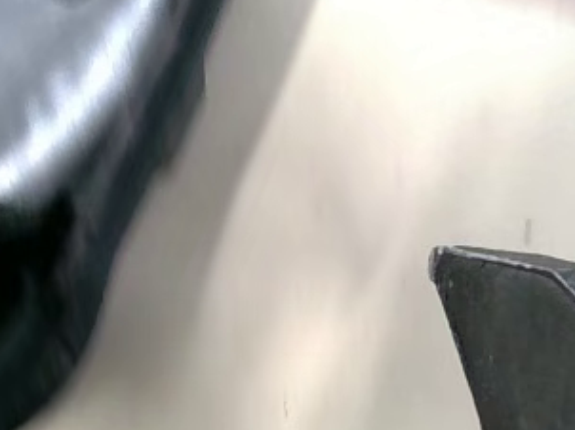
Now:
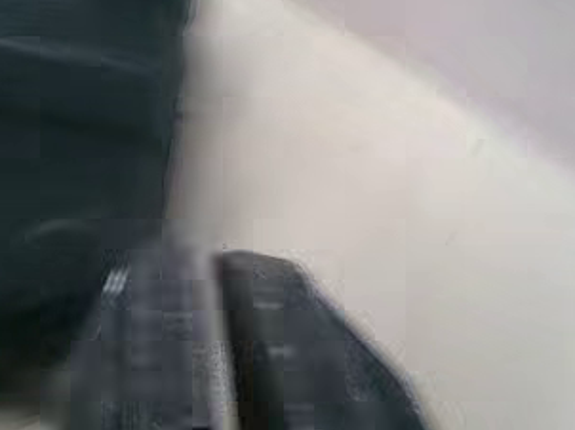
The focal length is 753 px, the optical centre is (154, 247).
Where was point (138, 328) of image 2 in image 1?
moved
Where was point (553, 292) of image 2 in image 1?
out of view
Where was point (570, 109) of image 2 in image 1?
out of view
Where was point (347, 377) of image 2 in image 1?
on the gripper
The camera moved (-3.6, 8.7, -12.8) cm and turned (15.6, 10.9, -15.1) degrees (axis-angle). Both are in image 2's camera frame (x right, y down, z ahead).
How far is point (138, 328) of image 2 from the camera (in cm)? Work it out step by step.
In image 1: it moved, so can't triangulate
Depth ≈ 8.2 cm
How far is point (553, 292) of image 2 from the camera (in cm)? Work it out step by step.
In image 1: out of view, so can't triangulate
Depth ≈ 21.4 cm
